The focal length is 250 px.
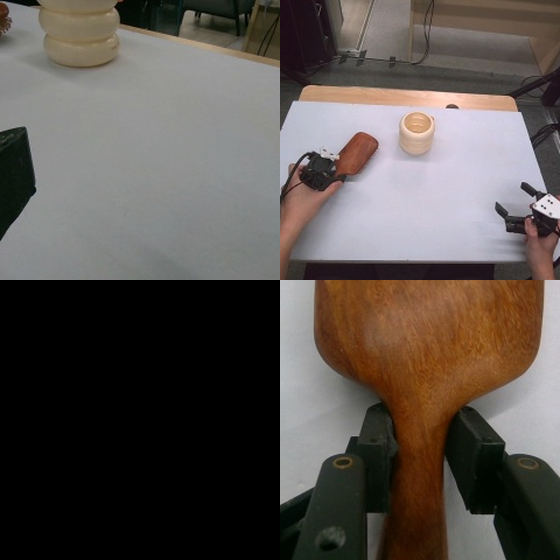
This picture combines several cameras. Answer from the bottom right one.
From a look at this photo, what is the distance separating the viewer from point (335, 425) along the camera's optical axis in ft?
0.38

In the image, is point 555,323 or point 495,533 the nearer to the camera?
point 495,533

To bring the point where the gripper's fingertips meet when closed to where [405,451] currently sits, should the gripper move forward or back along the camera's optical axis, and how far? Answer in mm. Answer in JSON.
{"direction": "back", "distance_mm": 32}

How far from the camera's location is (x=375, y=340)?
77 millimetres

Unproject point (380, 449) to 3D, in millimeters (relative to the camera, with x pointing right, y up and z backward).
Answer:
(-11, -8, -69)

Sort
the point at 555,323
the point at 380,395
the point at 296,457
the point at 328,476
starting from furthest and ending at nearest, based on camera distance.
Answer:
1. the point at 555,323
2. the point at 296,457
3. the point at 380,395
4. the point at 328,476

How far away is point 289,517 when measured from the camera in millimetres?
61

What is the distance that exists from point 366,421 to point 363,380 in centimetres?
1.3

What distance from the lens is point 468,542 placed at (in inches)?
4.29

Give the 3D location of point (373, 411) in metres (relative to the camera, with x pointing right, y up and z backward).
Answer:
(-0.017, 0.003, -0.091)

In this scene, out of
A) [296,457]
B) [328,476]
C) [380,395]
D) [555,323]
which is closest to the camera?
[328,476]

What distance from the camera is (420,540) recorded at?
7.8cm

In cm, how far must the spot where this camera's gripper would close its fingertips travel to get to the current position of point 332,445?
3.9

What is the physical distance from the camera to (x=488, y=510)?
0.08 meters

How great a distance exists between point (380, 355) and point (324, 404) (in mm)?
52

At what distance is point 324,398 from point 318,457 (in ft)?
0.09

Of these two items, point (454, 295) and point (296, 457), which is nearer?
point (454, 295)

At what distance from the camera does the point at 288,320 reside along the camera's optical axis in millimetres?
124

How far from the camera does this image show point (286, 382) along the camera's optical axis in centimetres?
11.6

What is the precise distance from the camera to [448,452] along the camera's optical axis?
0.301 feet

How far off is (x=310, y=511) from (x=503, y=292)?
83mm

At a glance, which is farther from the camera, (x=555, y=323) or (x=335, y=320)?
(x=555, y=323)

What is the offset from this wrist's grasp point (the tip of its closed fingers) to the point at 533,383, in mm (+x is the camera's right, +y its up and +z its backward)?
(56, 20, -16)

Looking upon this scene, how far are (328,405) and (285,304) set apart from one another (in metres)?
0.06

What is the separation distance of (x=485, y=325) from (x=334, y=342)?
1.89 inches

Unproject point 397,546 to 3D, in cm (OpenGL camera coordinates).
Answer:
(-0.7, -3.9, -7.8)

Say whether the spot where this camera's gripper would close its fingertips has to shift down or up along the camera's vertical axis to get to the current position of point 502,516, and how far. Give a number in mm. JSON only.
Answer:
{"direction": "down", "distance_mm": 24}
